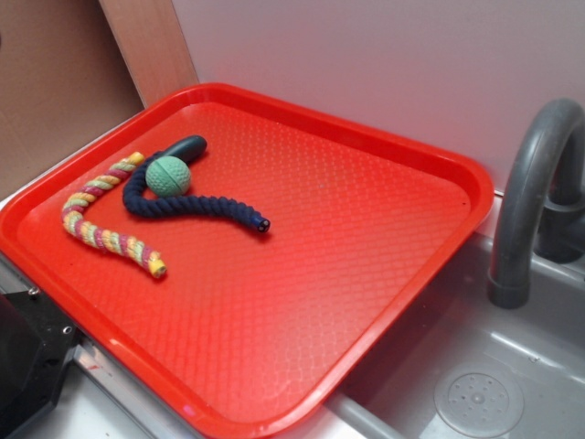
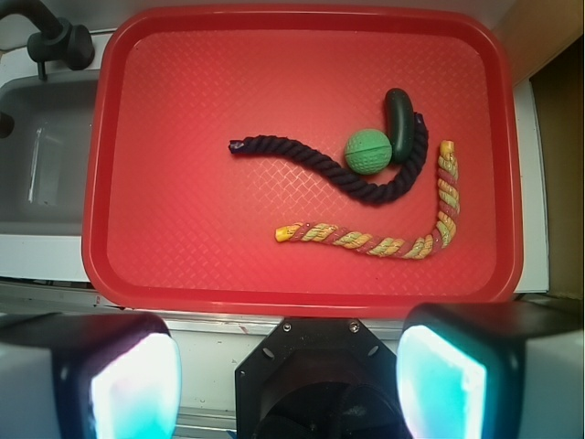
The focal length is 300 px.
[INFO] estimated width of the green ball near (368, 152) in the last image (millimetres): 41
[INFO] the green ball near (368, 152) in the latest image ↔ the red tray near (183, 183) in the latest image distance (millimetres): 179
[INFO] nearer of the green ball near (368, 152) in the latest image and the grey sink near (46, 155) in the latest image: green ball
